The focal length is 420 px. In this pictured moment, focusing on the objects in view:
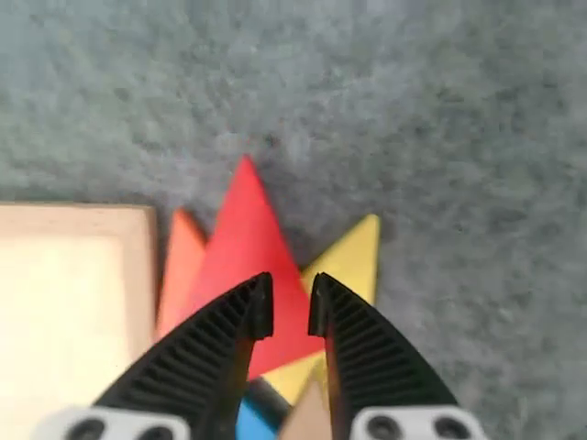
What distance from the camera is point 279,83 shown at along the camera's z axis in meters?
0.144

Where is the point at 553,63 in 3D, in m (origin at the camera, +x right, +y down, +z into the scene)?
(0.091, -0.052, 0.144)

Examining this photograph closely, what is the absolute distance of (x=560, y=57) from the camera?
0.471 feet

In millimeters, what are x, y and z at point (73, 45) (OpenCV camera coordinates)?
(-72, -57, 141)

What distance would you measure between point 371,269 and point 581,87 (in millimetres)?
97

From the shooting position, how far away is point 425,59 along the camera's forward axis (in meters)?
0.143

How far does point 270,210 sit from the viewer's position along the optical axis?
146 mm

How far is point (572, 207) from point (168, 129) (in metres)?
0.149

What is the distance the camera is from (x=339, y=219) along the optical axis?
0.502 feet

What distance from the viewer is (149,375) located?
0.087 metres

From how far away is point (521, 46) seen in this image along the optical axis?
0.143 metres

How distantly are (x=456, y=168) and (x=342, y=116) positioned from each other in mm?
45

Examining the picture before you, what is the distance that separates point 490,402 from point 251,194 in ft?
0.412

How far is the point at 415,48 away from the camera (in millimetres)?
143

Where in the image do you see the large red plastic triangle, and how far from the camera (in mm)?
[245, 235], 147 mm

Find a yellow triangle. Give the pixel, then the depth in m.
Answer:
(353, 266), 0.150 m
